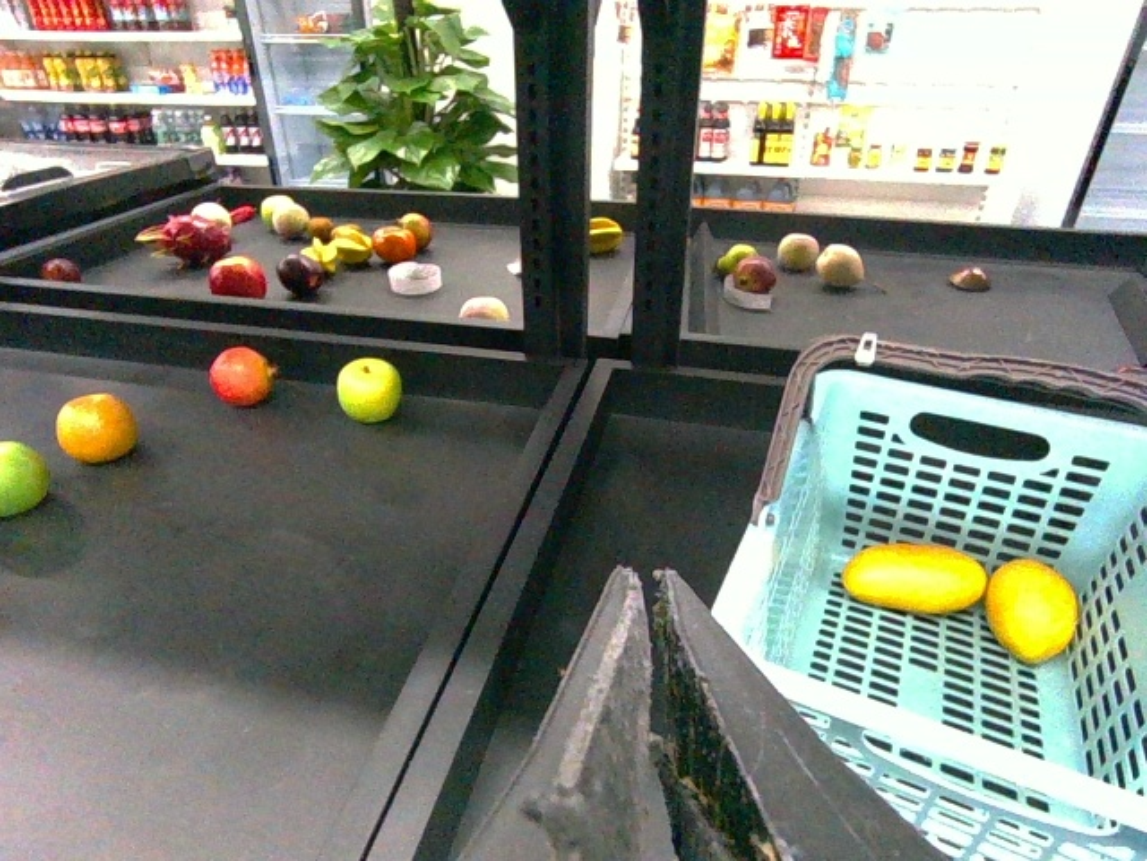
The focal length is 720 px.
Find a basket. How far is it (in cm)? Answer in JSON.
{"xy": [993, 458], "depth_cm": 60.9}
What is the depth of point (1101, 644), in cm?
54.3
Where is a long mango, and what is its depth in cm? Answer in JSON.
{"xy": [914, 578], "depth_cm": 61.8}
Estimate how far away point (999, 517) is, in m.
0.625
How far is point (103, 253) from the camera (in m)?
1.477
